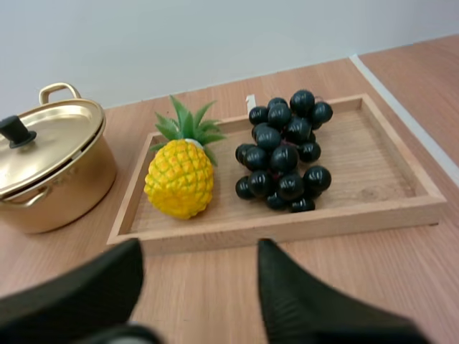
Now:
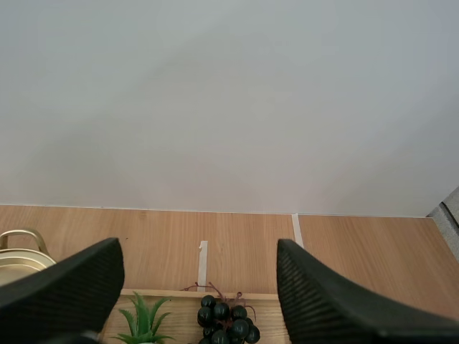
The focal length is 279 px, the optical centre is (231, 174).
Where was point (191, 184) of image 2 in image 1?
[223, 32]
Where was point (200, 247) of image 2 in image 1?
[246, 100]
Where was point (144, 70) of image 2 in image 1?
out of view
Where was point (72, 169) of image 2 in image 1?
[102, 42]
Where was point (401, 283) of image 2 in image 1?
out of view
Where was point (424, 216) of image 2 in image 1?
out of view
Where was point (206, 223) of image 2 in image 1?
[251, 85]
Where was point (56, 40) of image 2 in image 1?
out of view
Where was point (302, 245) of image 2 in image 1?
[369, 73]
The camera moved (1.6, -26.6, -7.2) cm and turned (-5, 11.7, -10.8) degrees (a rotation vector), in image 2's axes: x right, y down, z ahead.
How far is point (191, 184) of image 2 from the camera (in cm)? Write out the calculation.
Same point in image 1: (223, 32)
Lens distortion: small
Without the rotation = (223, 32) rotated by (5, -11.7, 10.8) degrees = (195, -7)
Disparity in y = -7 - 184 = -191 px
Pixels from centre = -7 - 174 = -181 px
Depth = (focal length × move down - pixels from centre × move ahead) / disparity = (279 × (-26.6) - (-181) × (-7.2)) / (-191) = (-7421.4 - 1303.2) / (-191) = -8724.6 / (-191) = 45.7 cm
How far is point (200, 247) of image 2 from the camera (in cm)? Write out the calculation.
Same point in image 1: (246, 100)
Lens distortion: small
Without the rotation = (246, 100) rotated by (5, -11.7, 10.8) degrees = (205, 72)
Disparity in y = 72 - 247 = -175 px
Pixels from centre = 72 - 174 = -102 px
Depth = (focal length × move down - pixels from centre × move ahead) / disparity = (279 × (-26.6) - (-102) × (-7.2)) / (-175) = (-7421.4 - 734.4) / (-175) = -8155.8 / (-175) = 46.6 cm
